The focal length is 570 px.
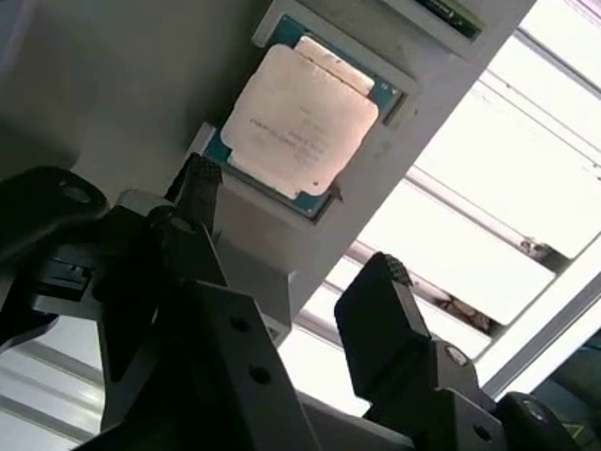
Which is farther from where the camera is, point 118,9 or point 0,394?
point 0,394

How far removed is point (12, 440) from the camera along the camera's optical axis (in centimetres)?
27.2

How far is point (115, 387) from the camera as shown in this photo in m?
0.101

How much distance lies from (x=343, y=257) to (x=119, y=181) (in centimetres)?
9.5

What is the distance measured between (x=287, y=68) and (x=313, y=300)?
0.343 ft

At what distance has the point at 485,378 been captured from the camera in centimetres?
27.1

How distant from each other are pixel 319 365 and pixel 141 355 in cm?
17.4

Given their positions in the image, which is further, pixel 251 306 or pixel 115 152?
pixel 115 152

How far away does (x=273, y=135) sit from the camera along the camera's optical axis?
19.4 centimetres

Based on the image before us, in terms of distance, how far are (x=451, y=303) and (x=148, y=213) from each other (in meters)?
0.175

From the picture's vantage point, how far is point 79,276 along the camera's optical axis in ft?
0.338

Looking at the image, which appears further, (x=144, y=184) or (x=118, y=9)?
(x=144, y=184)

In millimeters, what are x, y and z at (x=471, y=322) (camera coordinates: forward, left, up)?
(262, -77, -44)

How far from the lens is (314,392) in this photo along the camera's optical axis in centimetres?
27.0

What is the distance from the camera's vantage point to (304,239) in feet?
0.747

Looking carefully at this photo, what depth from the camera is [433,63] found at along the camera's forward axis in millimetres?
202

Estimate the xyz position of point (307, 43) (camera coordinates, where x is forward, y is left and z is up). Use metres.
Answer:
(0.185, -0.002, 0.057)

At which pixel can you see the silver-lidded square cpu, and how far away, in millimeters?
(300, 114), 192 millimeters
